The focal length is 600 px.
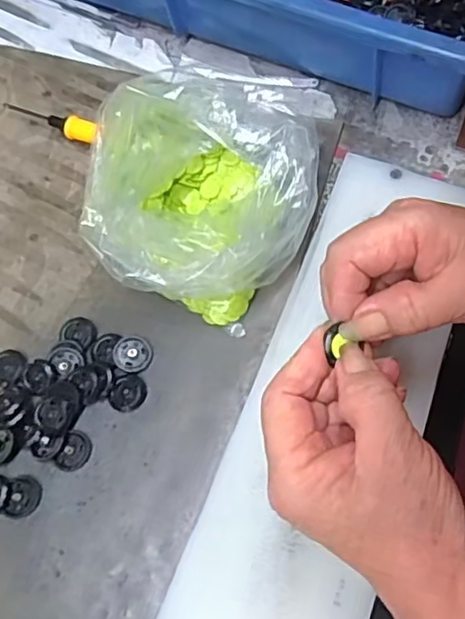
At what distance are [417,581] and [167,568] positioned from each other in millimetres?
143

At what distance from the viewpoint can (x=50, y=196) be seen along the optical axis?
39.8cm

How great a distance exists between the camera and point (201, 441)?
0.333 meters

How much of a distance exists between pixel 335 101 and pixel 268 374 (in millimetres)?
193

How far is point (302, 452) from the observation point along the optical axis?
0.749 feet

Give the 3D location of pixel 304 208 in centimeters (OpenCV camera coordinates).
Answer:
(4.3, -5.9, 32.9)

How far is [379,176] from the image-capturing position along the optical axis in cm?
35.9

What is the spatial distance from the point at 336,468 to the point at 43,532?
0.177 m

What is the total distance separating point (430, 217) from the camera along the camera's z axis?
0.239 meters

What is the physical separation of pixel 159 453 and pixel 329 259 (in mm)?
150

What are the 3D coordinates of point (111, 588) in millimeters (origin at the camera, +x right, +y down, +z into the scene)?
(-54, 133, 318)

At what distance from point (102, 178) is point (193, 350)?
0.107 m

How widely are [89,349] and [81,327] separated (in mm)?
15

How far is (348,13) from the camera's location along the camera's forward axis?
31.3cm

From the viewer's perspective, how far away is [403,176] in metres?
0.358

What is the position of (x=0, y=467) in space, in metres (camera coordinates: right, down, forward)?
(-0.115, 0.079, 0.342)

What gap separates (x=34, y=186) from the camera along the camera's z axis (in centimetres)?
40.2

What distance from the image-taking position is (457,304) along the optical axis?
24.0 centimetres
